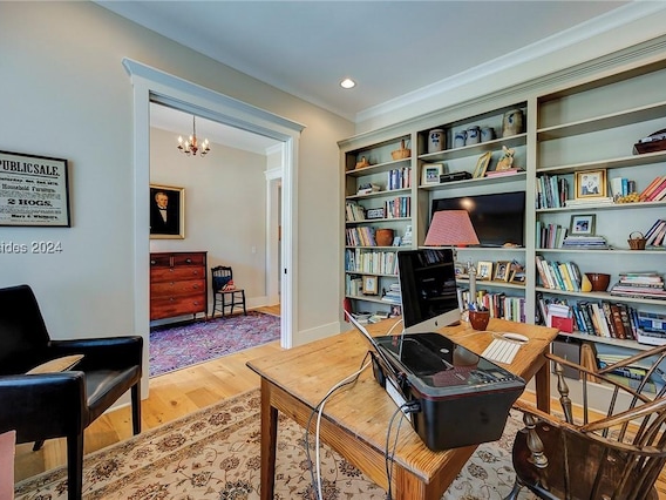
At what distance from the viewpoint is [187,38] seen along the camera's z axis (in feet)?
7.93

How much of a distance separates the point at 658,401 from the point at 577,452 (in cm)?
44

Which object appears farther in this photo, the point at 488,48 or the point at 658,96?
the point at 488,48

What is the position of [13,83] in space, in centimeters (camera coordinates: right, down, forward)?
(-180, -94, 180)

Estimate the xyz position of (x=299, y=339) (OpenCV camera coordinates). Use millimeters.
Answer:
(-355, 975, 3318)

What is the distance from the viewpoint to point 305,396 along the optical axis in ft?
3.14

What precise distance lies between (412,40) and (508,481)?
2.92m

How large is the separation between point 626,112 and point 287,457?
2.91m

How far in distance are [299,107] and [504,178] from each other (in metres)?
2.16

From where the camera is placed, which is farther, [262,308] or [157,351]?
[262,308]

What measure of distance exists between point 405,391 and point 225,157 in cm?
491

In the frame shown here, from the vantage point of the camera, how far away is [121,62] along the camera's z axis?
7.08ft

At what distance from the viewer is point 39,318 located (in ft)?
5.67

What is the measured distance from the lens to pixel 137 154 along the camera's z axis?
87.3 inches

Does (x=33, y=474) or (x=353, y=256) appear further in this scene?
(x=353, y=256)

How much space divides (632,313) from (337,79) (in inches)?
119

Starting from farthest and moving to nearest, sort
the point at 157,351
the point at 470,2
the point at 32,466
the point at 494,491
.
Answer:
the point at 157,351 > the point at 470,2 > the point at 32,466 > the point at 494,491

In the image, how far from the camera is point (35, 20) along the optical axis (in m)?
1.86

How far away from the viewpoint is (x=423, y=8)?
6.66 ft

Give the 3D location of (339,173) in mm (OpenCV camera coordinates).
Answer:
(87, -931, 3690)

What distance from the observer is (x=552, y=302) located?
223 cm

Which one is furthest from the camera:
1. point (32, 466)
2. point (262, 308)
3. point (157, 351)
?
point (262, 308)

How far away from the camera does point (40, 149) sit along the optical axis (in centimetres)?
189
